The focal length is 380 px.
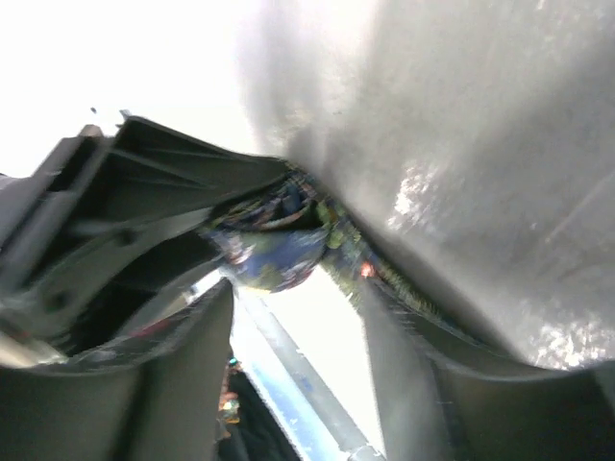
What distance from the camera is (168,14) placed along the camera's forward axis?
0.781ft

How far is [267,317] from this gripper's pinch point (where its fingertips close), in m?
0.278

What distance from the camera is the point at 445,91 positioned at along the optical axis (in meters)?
0.099

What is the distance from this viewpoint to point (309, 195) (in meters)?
0.179

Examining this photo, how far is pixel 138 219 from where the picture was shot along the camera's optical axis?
15.2 centimetres

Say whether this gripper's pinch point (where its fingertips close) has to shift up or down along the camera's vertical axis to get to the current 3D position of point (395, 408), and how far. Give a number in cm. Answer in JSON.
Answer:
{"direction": "down", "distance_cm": 2.6}

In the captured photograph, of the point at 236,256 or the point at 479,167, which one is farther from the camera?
the point at 236,256

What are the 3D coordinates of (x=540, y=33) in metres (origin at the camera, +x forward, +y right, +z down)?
(0.074, 0.047, -0.040)

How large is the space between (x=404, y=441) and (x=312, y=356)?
26.6cm

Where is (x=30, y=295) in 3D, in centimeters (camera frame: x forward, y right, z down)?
(12.1, -9.0, 2.0)

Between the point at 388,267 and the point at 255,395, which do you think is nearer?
the point at 388,267

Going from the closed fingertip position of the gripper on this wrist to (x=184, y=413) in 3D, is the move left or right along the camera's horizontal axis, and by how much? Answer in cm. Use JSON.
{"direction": "left", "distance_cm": 2.5}

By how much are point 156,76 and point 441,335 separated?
1.119 ft

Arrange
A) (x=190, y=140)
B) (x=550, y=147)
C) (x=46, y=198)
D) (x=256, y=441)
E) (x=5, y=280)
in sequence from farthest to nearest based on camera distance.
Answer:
(x=256, y=441)
(x=190, y=140)
(x=46, y=198)
(x=5, y=280)
(x=550, y=147)

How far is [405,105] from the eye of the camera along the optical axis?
11.2 centimetres

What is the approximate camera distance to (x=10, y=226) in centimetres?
14.0

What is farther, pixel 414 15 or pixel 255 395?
pixel 255 395

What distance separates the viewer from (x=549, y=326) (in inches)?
4.22

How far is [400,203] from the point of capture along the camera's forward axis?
0.137 m

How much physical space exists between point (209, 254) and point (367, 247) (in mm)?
78

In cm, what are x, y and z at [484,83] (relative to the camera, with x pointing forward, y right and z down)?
(8.9, 4.2, -3.6)

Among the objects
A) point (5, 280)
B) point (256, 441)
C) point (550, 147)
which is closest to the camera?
point (550, 147)

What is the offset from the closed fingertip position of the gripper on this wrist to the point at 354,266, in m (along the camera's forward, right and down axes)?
(0.027, 0.025, -0.005)

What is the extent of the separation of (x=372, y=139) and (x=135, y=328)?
0.444 feet

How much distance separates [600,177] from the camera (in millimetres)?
78

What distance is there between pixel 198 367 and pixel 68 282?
0.220ft

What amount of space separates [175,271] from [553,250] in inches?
6.00
